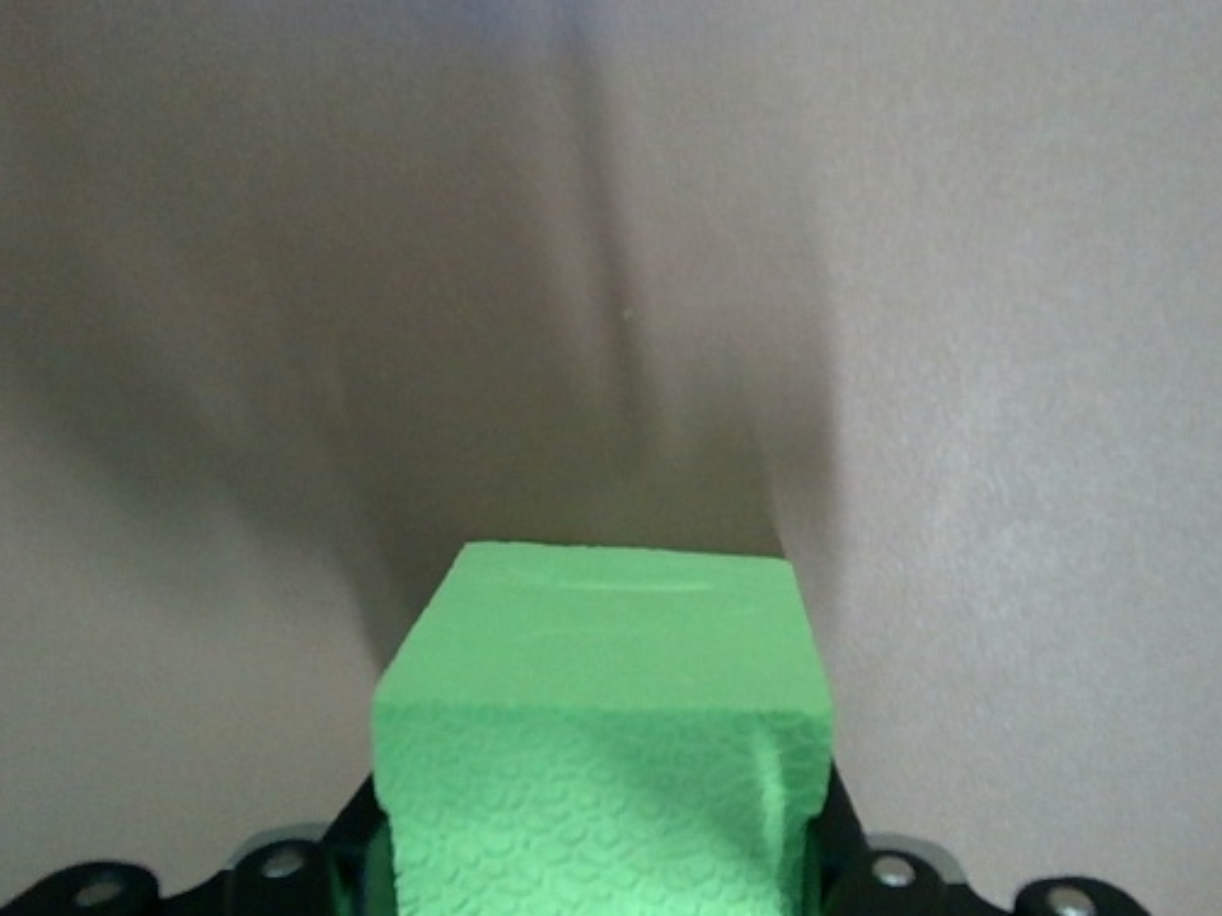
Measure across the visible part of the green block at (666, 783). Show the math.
Physical span ≈ 5.8 cm
Endpoints: (377, 783), (824, 783)
Span in pixels = 824 - 377 = 447 px
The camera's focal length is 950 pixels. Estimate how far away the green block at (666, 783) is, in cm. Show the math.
Distance = focal length * physical span / span in pixels = 950 * 5.8 / 447 = 12.3 cm
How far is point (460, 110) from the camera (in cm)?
15.2
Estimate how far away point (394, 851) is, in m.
0.128
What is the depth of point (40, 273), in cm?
16.2
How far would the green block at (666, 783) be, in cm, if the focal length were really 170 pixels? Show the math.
Distance = focal length * physical span / span in pixels = 170 * 5.8 / 447 = 2.2 cm
